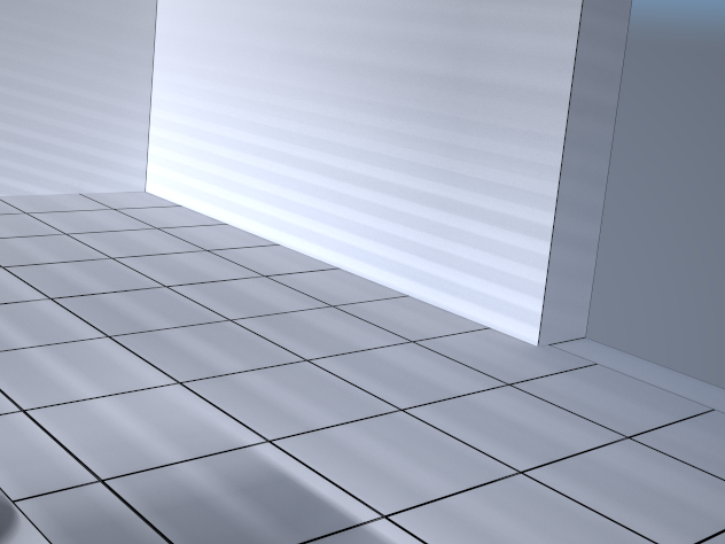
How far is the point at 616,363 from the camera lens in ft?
15.3

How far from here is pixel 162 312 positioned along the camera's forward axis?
15.6 ft

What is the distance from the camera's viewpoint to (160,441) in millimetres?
3408

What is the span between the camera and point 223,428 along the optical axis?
355 cm

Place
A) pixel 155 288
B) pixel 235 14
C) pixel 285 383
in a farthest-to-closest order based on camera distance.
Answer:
pixel 235 14
pixel 155 288
pixel 285 383

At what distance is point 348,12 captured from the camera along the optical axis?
18.6ft

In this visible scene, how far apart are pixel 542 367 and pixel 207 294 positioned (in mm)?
1725

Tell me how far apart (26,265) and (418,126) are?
217 cm

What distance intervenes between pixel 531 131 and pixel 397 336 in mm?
1151

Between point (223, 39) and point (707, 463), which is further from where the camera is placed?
point (223, 39)

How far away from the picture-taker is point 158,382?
12.8 feet

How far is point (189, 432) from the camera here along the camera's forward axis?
350cm

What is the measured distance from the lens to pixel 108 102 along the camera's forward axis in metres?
7.29

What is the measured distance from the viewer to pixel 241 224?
21.9ft

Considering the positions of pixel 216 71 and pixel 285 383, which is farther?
pixel 216 71

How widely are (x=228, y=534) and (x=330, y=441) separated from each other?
73cm

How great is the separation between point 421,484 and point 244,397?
875mm

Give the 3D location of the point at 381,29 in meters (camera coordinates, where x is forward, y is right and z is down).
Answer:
(5.46, 0.10, -1.33)

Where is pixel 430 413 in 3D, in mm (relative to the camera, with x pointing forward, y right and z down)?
(3857, 259, 530)

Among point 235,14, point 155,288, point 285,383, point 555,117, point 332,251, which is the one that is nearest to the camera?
point 285,383

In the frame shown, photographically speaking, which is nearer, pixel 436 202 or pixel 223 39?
pixel 436 202

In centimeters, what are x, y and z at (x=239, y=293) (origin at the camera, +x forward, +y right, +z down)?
(521, -63, 10)

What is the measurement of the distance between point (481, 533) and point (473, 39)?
2.73 m
